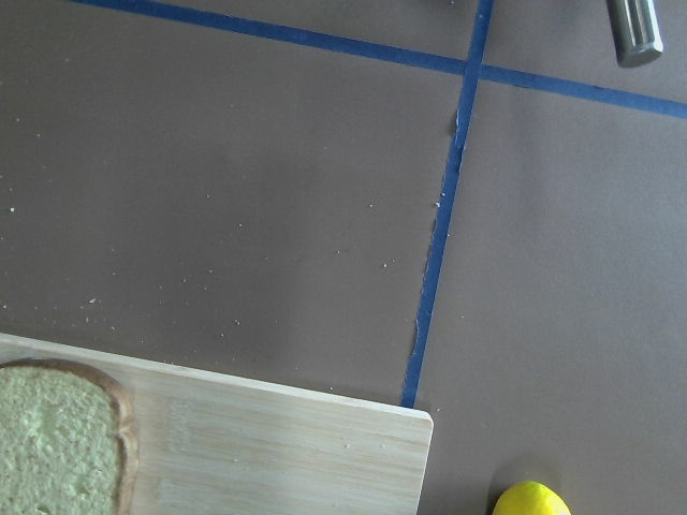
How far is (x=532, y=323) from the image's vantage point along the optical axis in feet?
1.164

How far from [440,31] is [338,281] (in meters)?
0.188

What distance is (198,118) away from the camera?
0.346m

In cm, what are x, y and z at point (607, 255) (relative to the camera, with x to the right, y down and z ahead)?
(18.6, 0.0, 35.3)

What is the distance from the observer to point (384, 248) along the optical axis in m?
0.351

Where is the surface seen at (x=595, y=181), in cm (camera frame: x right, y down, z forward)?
(17.7, -5.2, 35.0)

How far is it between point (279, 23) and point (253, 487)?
32.3cm

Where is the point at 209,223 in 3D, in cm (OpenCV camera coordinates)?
(-9.5, -2.3, 35.0)

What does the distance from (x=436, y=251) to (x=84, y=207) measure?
25.0 centimetres

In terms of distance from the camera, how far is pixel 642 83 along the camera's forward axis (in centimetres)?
34.7

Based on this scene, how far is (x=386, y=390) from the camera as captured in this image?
0.356m

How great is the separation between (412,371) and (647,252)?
7.39 inches

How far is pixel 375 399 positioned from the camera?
355 millimetres

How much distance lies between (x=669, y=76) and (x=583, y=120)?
0.068m

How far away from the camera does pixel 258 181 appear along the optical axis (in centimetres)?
34.9

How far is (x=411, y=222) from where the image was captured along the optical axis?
0.351m

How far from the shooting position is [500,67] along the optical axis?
1.135 feet

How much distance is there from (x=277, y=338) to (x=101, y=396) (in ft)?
0.391
